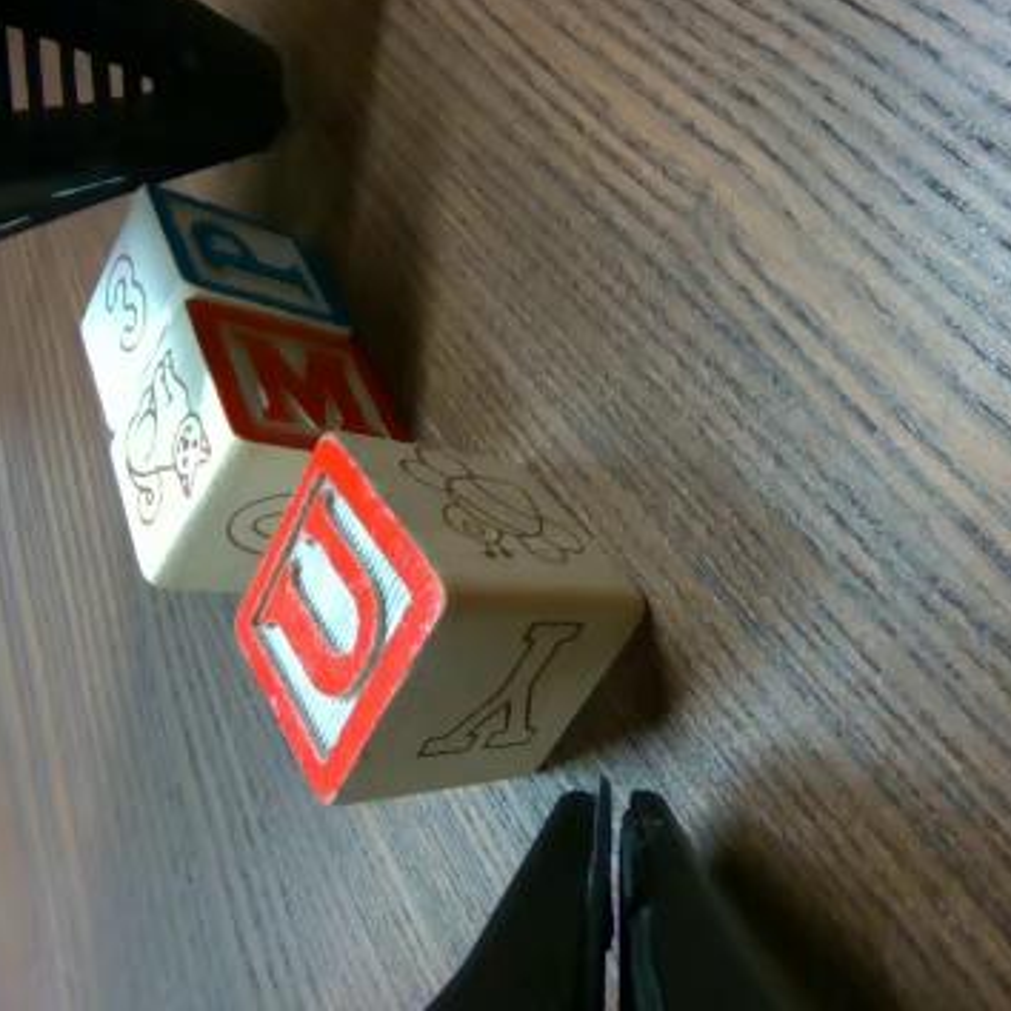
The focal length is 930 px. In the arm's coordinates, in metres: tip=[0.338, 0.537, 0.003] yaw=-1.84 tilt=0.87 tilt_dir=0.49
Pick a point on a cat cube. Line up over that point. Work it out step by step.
Cat cube: at (441, 606)
Where the gripper would land: (676, 818)
Offset right in the image ≈ -0.005 m
Offset up in the image ≈ 0.022 m
Image right, in the arm's axes = (cos(yaw), sin(yaw)) = (cos(-1.84), sin(-1.84)) = (-0.266, -0.964)
Image up, in the arm's axes = (-sin(yaw), cos(yaw)) = (0.964, -0.266)
Move = offset right × image right + offset up × image up = -0.005 × (-0.266, -0.964) + 0.022 × (0.964, -0.266) = (0.023, -0.001) m
Goal = tip + move = (0.338, 0.537) + (0.023, -0.001) = (0.361, 0.536) m
Distance to move = √(0.023² + (-0.001)²) = 0.023 m
Lined up before moving (within 0.02 m)? 0.023 ≥ 0.02, so no
